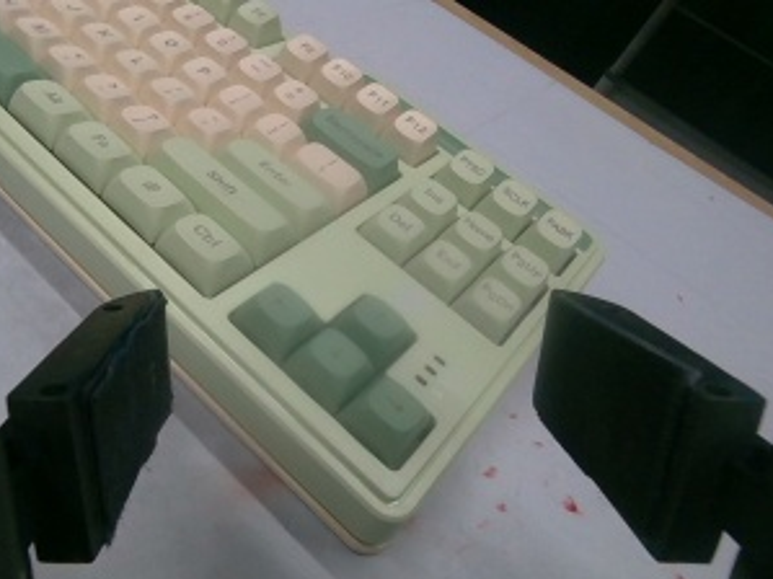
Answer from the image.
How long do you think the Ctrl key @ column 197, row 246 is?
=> 0.9 inches
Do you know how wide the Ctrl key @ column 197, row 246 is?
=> 0.6 inches
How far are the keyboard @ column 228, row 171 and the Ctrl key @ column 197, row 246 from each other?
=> 1.4 inches
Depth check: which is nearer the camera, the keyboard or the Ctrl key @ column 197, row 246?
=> The Ctrl key
